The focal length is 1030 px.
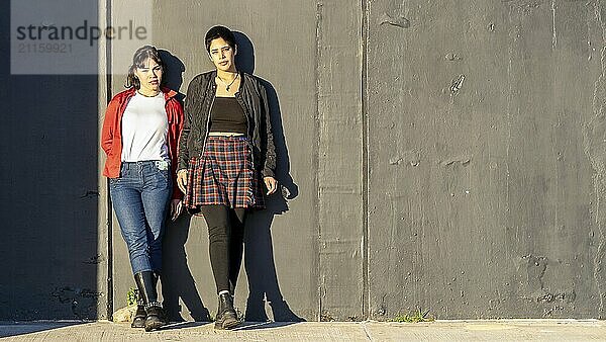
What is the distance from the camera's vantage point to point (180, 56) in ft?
22.1

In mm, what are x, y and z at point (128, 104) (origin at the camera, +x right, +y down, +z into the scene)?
(-1117, -424, 6602)

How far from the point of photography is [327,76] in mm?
6789

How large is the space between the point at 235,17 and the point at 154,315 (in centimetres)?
199

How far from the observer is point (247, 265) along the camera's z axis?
6.79 m

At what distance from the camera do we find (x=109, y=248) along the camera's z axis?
6727 mm

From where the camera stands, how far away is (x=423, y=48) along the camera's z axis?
6797 mm

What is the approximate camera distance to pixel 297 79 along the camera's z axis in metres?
6.78

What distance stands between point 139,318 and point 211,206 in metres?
0.83

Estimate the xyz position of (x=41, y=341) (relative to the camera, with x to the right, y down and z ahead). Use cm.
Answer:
(-157, 102, 618)

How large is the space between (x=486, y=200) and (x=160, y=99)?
7.37 feet

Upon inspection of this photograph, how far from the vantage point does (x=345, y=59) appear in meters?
6.79

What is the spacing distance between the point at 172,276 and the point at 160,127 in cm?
99

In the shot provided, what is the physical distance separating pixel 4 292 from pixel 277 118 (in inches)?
82.5

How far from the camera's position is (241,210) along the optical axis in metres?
6.57

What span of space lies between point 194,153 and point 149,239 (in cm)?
62

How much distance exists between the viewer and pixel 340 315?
6832mm

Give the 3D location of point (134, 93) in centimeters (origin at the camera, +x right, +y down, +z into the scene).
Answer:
(-108, -50, 664)
